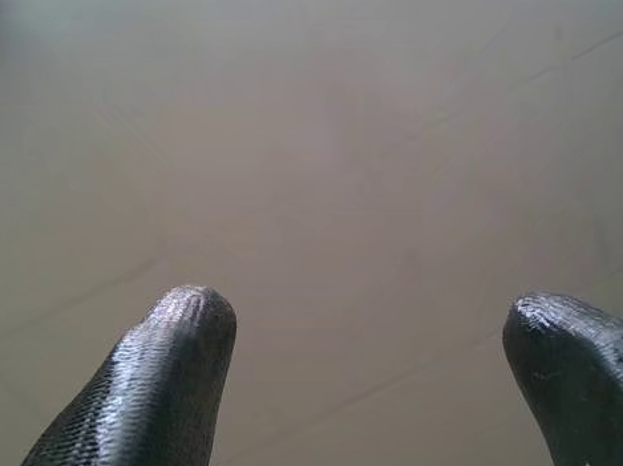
what is distance of the spot at pixel (246,227) to the camera
(in cm) Just the number. 49.1
Straight-line distance, the wall at (419,106) to the spot at pixel (102,242) in cm? Just the number. 29.9
Please give distance of the spot at pixel (49,302) from the spot at pixel (614,368). (in cm) Just the number. 52.4
Between the spot at pixel (614,368) and the wall at (419,106), which is at greater depth? wall at (419,106)
From this vantage point, how far off is the spot at pixel (49,302) in cm? Just the number. 50.7
What's the camera's distance to the spot at pixel (102,242) in cm? Just the number. 48.6
Tell me if the spot at pixel (116,106) is beyond 20 centimeters from the camera. Yes.
distance camera the spot at pixel (134,290)
(in cm) Just the number. 50.6
